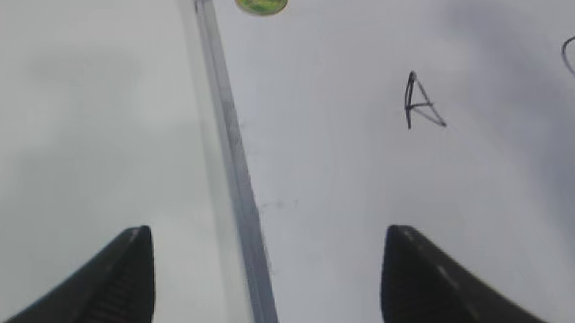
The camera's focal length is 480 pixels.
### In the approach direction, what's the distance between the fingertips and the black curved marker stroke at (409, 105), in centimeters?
32.5 cm

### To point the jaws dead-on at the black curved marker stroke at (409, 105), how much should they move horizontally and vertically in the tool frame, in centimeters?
13.3 cm to the right, 6.3 cm down

